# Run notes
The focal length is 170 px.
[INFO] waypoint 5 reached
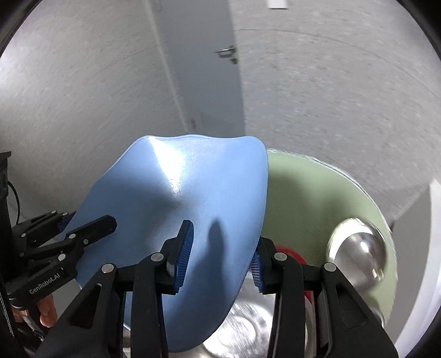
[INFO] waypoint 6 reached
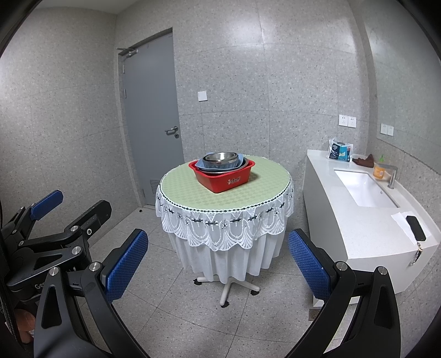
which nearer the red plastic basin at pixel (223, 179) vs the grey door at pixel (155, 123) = The red plastic basin
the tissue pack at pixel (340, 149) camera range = 100.0 centimetres
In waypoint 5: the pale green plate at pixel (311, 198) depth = 29.6 centimetres
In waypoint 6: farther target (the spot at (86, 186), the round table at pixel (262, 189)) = The spot at (86, 186)
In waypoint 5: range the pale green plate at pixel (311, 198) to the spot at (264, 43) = 74.8 centimetres
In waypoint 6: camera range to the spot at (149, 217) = 204.6 centimetres
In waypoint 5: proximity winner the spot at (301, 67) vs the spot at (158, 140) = The spot at (158, 140)
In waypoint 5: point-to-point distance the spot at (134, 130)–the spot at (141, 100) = 30.5 centimetres
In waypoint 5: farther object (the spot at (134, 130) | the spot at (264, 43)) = The spot at (134, 130)
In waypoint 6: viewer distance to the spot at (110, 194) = 184.7 centimetres
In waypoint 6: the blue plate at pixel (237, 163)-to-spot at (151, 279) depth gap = 61.6 centimetres
